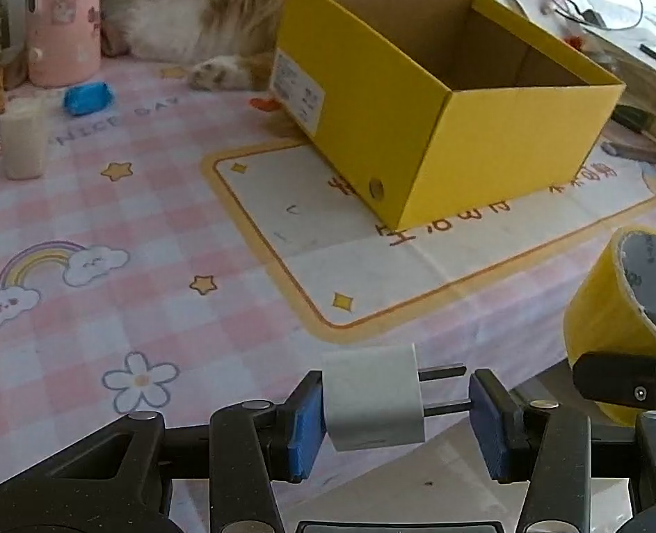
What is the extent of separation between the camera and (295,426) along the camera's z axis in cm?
10.4

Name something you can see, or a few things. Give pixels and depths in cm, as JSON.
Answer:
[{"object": "white plug adapter", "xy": [374, 397], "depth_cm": 13.2}, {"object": "pink cylindrical container", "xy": [62, 5], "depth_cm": 41.9}]

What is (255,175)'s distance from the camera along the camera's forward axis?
1.299 feet

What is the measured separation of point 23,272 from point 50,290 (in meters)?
0.027

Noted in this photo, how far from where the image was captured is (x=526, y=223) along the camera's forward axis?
0.405 metres

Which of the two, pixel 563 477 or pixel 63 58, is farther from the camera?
pixel 63 58

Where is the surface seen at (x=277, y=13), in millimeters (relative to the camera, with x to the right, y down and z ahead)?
(-60, -264, 501)

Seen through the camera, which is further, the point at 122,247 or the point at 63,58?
the point at 63,58

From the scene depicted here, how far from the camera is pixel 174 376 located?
255 millimetres

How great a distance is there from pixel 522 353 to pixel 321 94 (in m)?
0.258

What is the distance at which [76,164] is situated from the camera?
1.235 feet

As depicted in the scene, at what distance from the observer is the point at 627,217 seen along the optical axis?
1.456ft

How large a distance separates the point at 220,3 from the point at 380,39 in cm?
29.8

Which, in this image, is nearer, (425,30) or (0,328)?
(0,328)

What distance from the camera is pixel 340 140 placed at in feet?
1.286

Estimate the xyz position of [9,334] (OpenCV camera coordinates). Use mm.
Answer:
(-182, 38, 253)

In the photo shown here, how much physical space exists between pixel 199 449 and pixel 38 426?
17.8 centimetres

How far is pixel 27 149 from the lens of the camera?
0.340 meters
